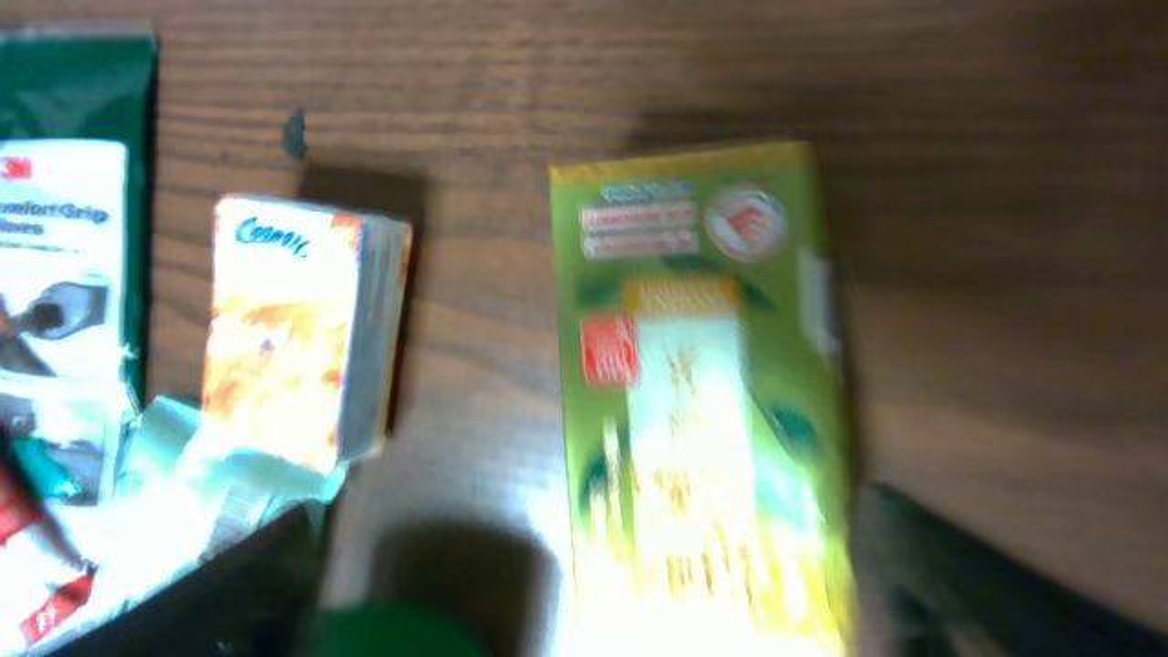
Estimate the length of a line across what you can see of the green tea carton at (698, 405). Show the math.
True size ~ 5.9 cm
Endpoints: (564, 414), (842, 397)
Apparent size = sqrt((842 - 564)**2 + (414 - 397)**2) = 279 px
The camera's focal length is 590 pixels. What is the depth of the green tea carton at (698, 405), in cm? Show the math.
Distance = focal length * true size / apparent size = 590 * 5.9 / 279 = 12.5 cm
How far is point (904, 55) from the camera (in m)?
0.146
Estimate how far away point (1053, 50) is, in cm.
13.7
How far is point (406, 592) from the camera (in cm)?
19.5
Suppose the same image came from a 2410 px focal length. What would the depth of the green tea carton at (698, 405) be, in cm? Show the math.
Distance = focal length * true size / apparent size = 2410 * 5.9 / 279 = 51.0 cm
